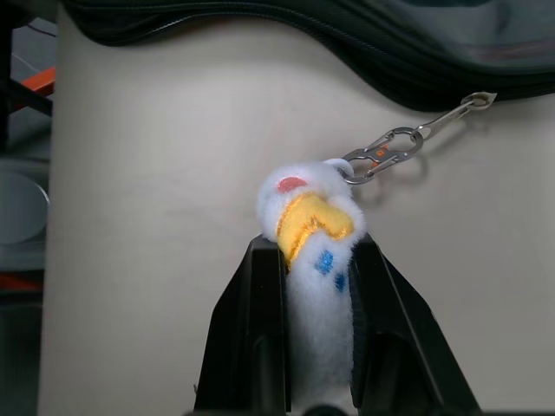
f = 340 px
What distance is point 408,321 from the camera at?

2.4 inches.

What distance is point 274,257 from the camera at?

2.9 inches.

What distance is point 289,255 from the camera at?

2.9 inches.

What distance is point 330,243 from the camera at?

2.9 inches.

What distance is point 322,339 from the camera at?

2.7 inches.

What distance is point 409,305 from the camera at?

2.6 inches.

